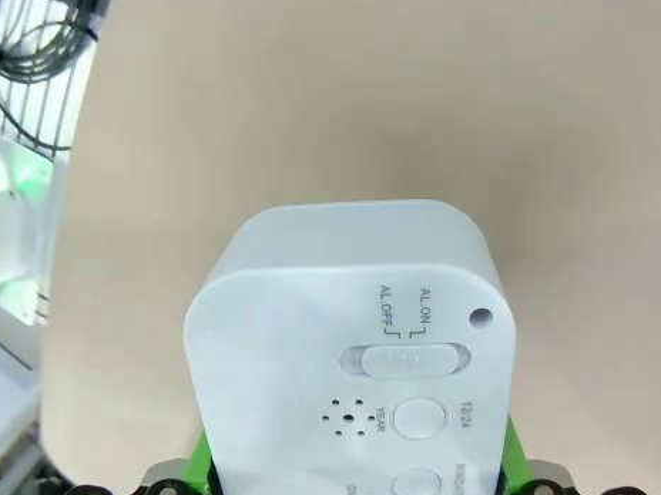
Estimate the distance from the camera to the clock seen at (x=358, y=360). About 4 inches.
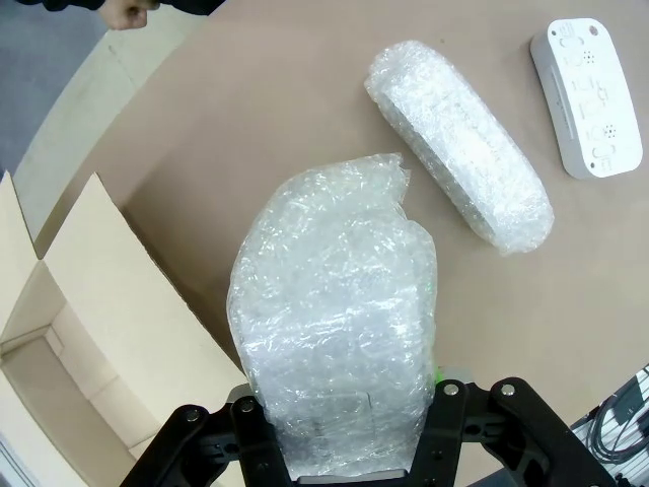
Estimate the distance from the camera to the surface at (x=486, y=115). About 9 inches.
